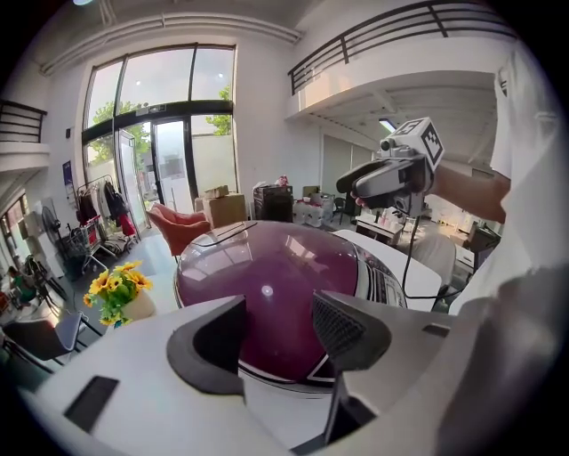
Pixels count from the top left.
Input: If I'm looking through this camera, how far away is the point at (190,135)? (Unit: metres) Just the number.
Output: 2.13
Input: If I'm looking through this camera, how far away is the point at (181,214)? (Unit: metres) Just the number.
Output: 1.72
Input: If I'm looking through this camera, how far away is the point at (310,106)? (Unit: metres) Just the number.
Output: 2.03
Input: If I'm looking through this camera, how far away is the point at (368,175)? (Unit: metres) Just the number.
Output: 0.16
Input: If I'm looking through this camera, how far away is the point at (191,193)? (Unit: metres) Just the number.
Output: 2.58
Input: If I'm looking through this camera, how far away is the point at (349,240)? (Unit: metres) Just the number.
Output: 0.69
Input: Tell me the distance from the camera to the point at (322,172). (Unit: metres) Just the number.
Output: 3.79
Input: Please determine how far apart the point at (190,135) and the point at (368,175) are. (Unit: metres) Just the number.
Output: 3.34
